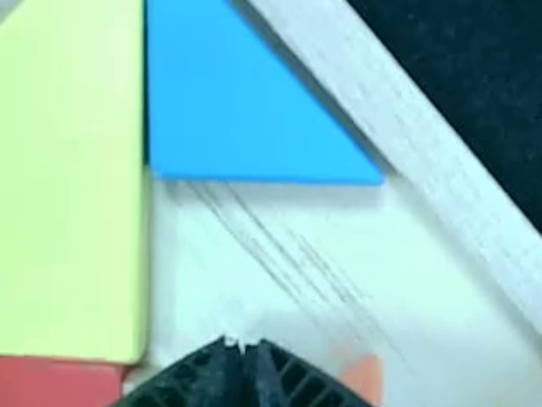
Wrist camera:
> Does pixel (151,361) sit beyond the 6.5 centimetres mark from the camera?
yes
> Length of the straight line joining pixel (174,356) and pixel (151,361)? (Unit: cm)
0.4 centimetres
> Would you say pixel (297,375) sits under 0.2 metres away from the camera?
yes
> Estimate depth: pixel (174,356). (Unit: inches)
5.2 inches
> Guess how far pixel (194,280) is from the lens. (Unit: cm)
13.0 centimetres
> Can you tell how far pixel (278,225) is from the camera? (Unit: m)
0.127 metres
